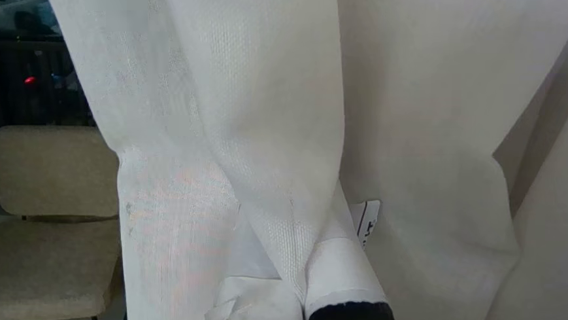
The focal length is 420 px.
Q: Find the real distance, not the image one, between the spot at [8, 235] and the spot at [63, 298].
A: 0.52 m
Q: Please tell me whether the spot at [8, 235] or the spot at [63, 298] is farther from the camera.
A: The spot at [8, 235]
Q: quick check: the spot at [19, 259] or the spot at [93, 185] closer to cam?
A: The spot at [19, 259]
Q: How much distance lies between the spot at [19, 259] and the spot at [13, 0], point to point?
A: 1.07 m
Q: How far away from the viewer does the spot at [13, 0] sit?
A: 1.69 m
